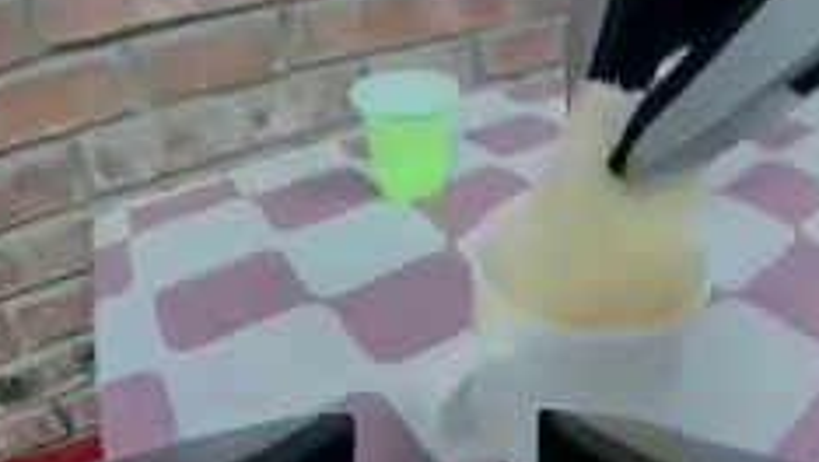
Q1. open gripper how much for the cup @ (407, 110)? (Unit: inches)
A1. 2.4

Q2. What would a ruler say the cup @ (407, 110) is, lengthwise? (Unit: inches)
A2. 3.8

